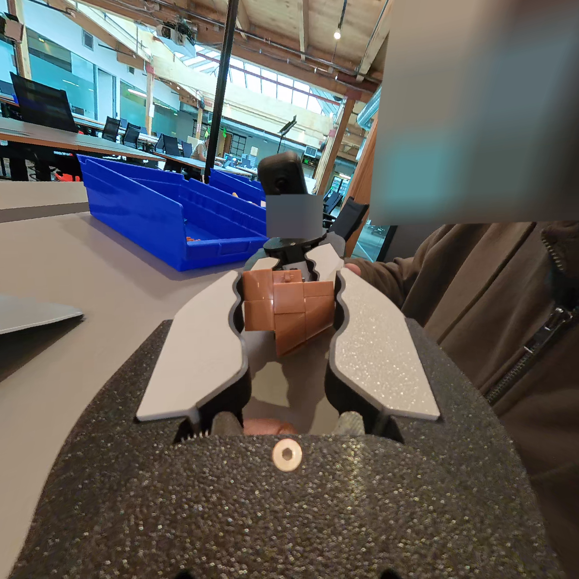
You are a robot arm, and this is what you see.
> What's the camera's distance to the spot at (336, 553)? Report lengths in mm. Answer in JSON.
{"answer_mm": 38}
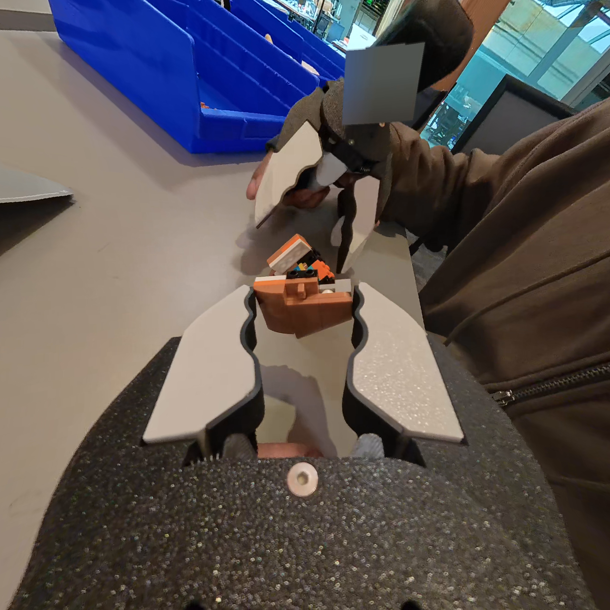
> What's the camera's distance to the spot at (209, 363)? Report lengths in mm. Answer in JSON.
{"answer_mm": 80}
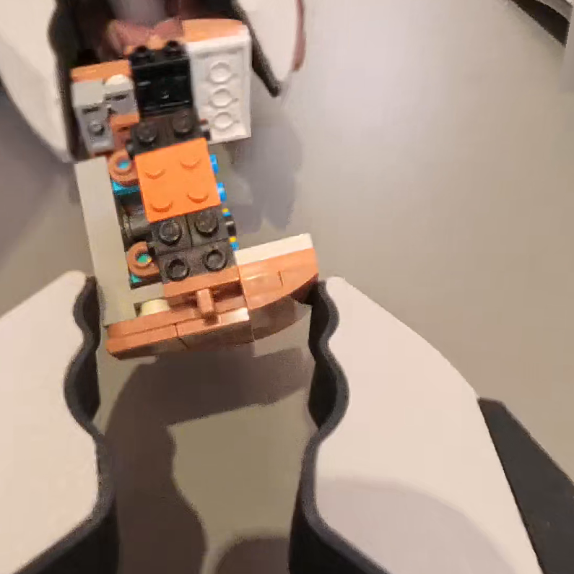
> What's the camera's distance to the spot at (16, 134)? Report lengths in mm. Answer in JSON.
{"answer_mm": 295}
